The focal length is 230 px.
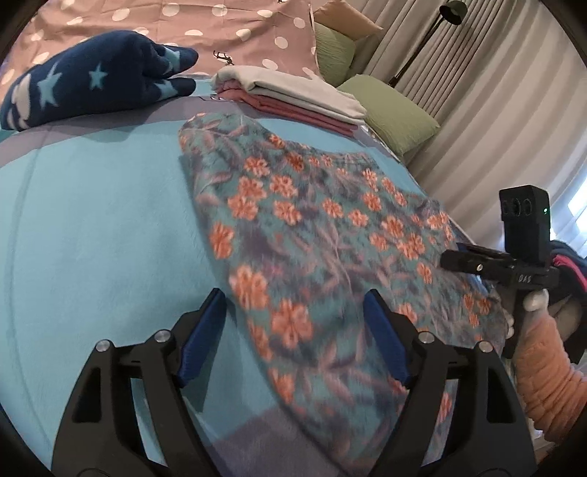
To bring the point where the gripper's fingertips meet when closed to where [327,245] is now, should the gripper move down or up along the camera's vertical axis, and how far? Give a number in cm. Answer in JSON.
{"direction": "up", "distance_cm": 2.7}

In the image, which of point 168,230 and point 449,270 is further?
point 449,270

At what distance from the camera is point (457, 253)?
6.30 inches

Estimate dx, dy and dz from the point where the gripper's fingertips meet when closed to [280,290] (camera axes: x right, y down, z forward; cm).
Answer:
(-0.6, -0.8, -3.0)

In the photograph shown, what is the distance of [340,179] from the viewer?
0.645ft

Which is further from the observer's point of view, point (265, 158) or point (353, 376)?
point (265, 158)

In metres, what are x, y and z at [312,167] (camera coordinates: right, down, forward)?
(0.016, -0.055, 0.186)

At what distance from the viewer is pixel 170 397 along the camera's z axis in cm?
4.3

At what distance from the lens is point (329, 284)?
0.112 metres

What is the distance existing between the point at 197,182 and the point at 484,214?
4.153 ft

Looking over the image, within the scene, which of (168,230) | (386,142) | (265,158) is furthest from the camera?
(386,142)

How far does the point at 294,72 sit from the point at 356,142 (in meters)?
0.649

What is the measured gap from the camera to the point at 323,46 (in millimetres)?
856

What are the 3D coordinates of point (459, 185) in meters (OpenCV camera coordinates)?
(0.869, -0.244, 0.931)

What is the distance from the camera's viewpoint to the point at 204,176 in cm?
12.2

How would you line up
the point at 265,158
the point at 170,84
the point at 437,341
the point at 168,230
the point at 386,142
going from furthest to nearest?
the point at 386,142
the point at 170,84
the point at 265,158
the point at 168,230
the point at 437,341

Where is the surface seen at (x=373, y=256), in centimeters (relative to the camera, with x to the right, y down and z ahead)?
(5.6, 1.7, 15.1)

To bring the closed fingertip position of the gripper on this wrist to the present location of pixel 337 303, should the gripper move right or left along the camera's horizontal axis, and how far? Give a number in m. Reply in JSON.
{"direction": "right", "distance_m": 0.022}

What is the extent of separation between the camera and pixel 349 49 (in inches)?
37.97

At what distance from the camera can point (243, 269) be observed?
0.103 metres

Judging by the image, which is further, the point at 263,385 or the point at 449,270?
the point at 449,270

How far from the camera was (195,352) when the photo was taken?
0.068 m

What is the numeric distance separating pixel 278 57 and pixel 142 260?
95.1cm

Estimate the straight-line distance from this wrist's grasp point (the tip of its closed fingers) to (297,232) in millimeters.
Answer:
35

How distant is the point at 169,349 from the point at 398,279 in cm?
14.5

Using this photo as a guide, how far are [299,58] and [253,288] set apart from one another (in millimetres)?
1047

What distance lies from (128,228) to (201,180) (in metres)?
0.051
